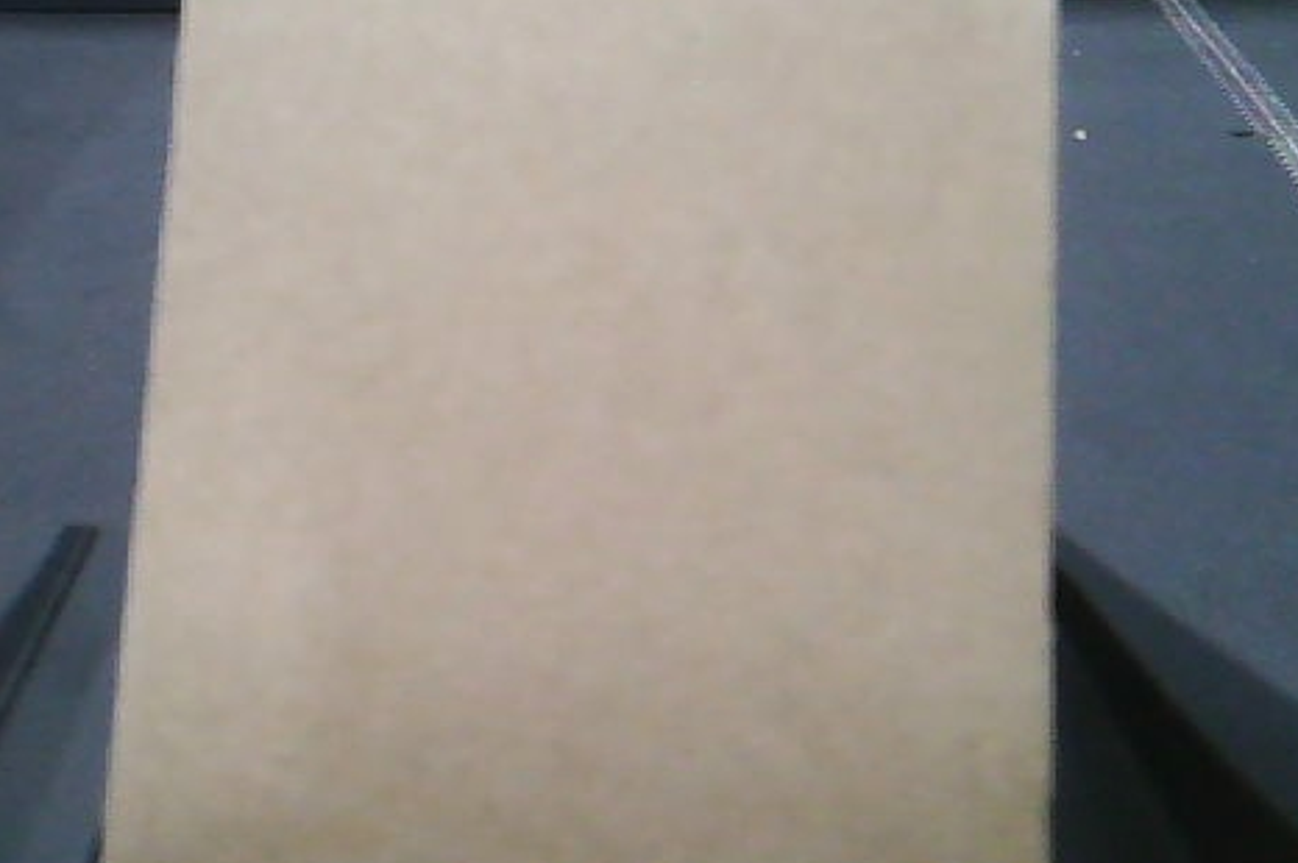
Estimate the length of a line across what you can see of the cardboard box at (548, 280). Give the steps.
Physical size ≈ 5.2 cm
Endpoints: (159, 278), (1050, 284)
Apparent size = √((1050 - 159)² + (284 - 278)²) = 891 px
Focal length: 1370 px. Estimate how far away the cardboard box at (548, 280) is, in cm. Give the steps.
Depth = focal length × physical size / apparent size = 1370 × 5.2 / 891 = 8.0 cm
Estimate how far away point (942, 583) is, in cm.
7.7
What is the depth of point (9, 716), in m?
0.092
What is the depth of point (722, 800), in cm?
7.7
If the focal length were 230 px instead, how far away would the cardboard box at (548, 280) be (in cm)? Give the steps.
Depth = focal length × physical size / apparent size = 230 × 5.2 / 891 = 1.3 cm
